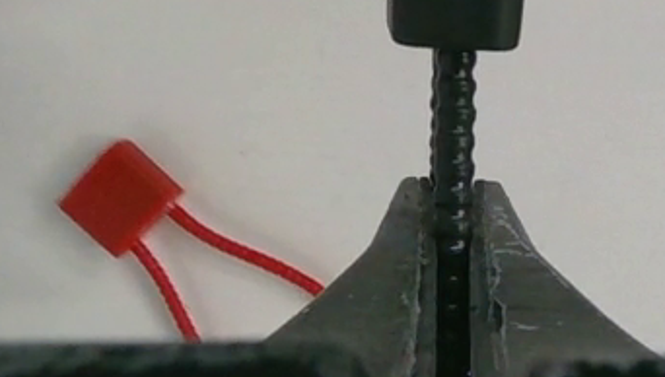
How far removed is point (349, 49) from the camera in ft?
1.044

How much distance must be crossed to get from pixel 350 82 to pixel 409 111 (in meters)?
0.025

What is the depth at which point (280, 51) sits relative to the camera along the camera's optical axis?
324 mm

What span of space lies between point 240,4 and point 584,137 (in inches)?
5.54

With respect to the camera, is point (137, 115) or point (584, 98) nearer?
point (584, 98)

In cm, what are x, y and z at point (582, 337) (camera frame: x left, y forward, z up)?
(-2.4, 8.1, -1.5)

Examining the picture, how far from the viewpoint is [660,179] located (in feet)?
0.992

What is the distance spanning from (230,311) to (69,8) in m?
0.134

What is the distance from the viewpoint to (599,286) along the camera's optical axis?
1.029 feet

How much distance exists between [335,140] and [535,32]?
0.286ft

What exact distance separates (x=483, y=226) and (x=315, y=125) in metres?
0.214

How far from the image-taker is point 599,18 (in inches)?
11.68

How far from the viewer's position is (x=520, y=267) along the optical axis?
4.01 inches

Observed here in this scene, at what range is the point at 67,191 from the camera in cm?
35.1

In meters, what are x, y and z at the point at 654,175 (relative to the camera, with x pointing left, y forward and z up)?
(-0.121, 0.302, 0.004)

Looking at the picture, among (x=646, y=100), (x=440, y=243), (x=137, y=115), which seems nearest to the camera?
(x=440, y=243)

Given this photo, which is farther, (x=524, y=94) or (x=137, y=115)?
(x=137, y=115)

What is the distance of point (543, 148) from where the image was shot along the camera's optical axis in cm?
30.9

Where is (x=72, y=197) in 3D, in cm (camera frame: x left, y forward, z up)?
(9.4, 33.2, -0.2)

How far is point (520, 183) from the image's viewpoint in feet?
1.028

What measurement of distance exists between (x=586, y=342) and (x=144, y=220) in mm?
267

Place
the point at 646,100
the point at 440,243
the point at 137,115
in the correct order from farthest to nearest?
the point at 137,115, the point at 646,100, the point at 440,243

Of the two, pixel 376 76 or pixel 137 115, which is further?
pixel 137 115
